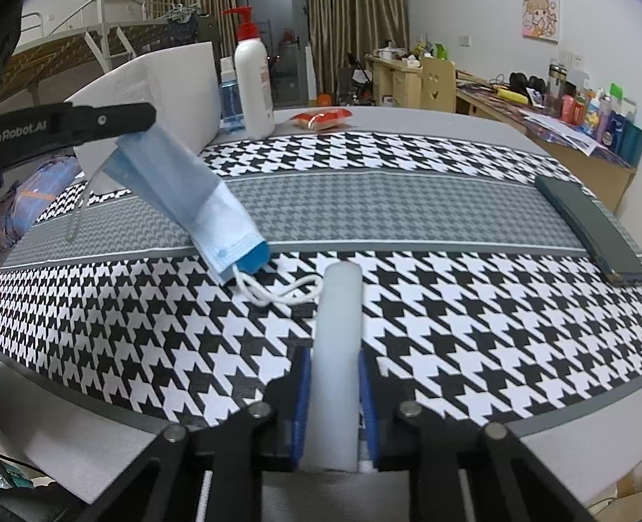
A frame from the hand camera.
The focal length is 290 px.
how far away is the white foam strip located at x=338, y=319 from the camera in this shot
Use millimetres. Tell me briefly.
The depth of the white foam strip located at x=338, y=319 is 132 mm.

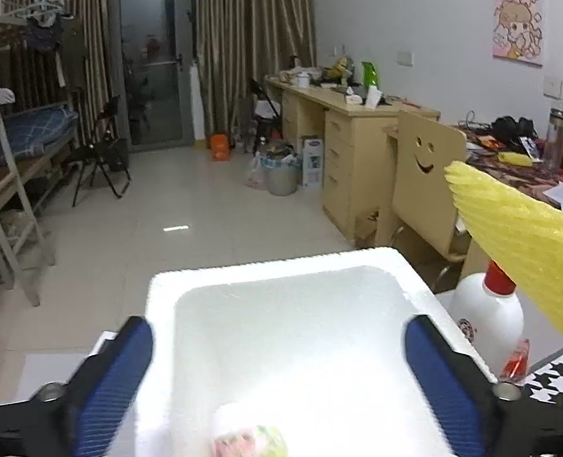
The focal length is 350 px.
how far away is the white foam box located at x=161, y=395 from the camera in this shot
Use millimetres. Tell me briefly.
The depth of the white foam box located at x=161, y=395 is 142 mm.

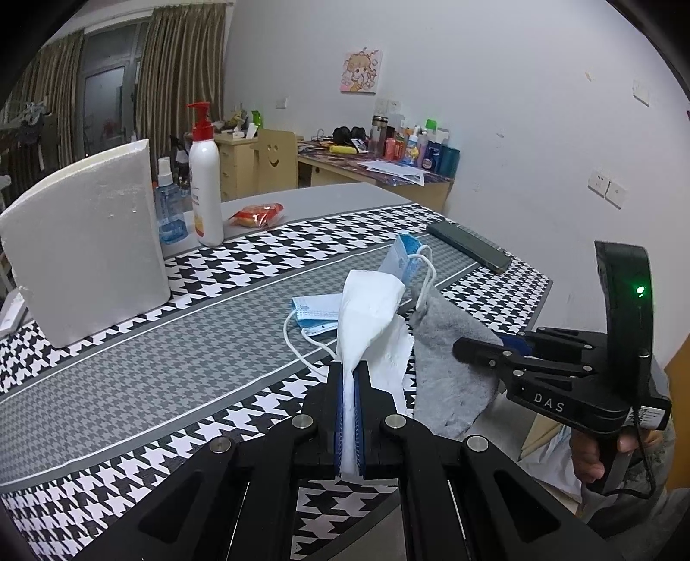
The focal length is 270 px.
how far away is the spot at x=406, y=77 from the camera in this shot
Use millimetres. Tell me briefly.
The depth of the spot at x=406, y=77 is 988 mm.

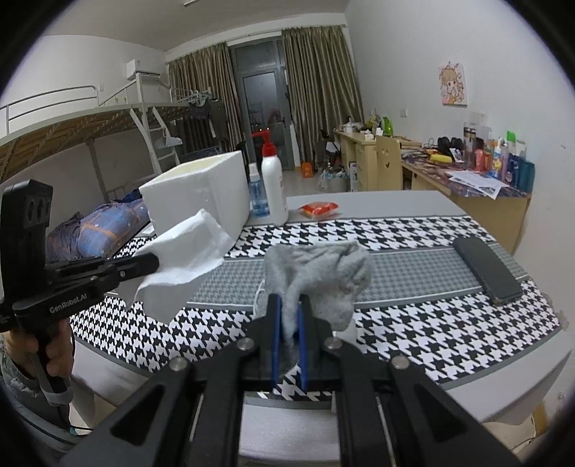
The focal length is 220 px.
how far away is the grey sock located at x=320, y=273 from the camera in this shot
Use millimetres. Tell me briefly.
The depth of the grey sock located at x=320, y=273 is 127 mm.

